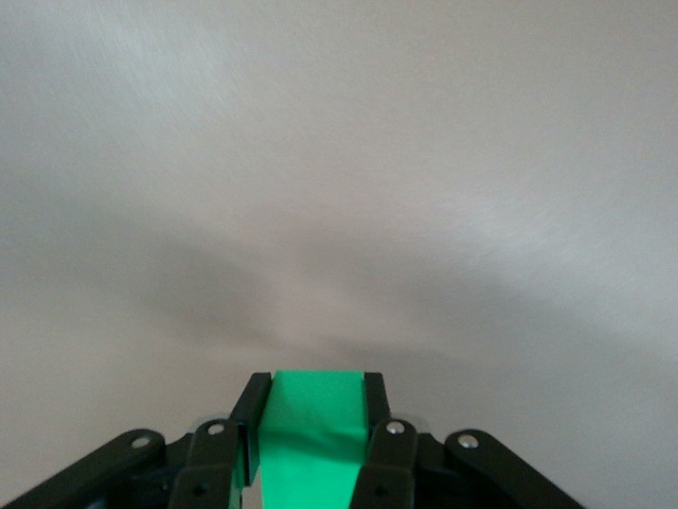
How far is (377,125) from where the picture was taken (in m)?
0.22

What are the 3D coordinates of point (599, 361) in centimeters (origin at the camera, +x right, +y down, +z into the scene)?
(16.2, 6.4, 25.6)

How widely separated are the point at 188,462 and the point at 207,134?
167mm

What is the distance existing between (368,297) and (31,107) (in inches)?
7.96

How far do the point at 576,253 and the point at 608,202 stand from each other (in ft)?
0.11

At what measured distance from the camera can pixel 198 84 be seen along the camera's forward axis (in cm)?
20.9

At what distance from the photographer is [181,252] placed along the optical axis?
227 mm

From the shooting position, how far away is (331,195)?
0.23m

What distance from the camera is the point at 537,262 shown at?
24.0 centimetres

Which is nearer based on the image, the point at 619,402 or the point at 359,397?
the point at 359,397

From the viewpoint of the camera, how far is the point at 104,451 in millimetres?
105

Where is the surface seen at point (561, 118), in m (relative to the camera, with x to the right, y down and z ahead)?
(0.120, -0.077, 0.223)

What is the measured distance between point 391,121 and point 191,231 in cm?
12.4

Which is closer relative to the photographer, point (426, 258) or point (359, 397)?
point (359, 397)

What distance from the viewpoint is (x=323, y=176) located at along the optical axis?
8.76 inches

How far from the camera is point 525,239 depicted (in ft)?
0.78

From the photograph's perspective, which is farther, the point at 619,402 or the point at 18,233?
the point at 619,402

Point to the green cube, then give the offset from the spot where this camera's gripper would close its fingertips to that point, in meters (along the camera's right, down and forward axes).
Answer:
[310,424], offset (0.001, -0.012, -0.040)
